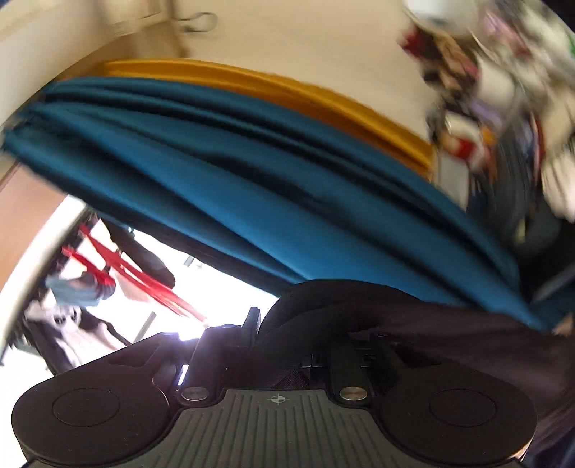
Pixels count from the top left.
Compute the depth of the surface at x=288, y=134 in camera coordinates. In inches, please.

18.7in

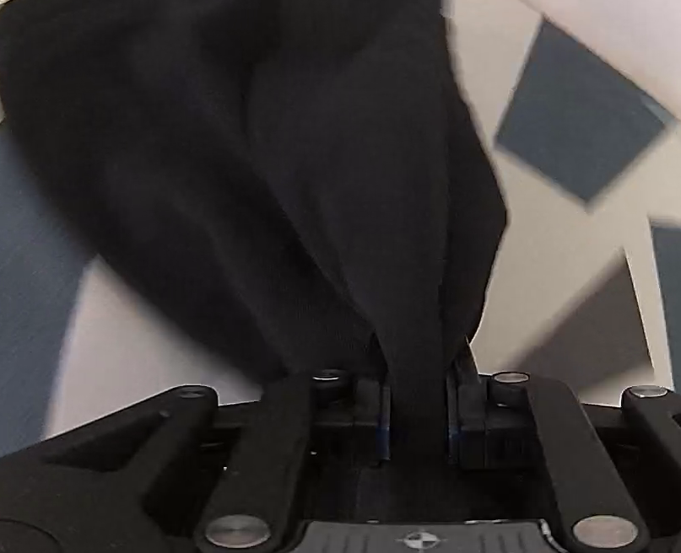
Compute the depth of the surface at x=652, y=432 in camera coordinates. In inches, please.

3.2in

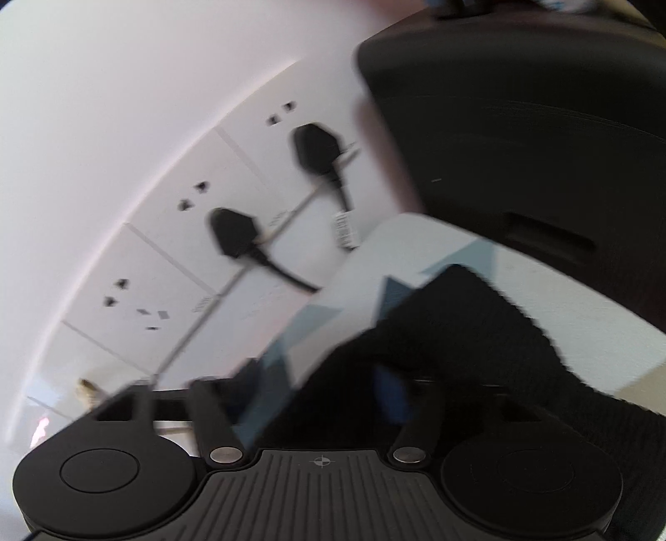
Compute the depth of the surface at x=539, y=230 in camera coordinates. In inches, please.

6.9in

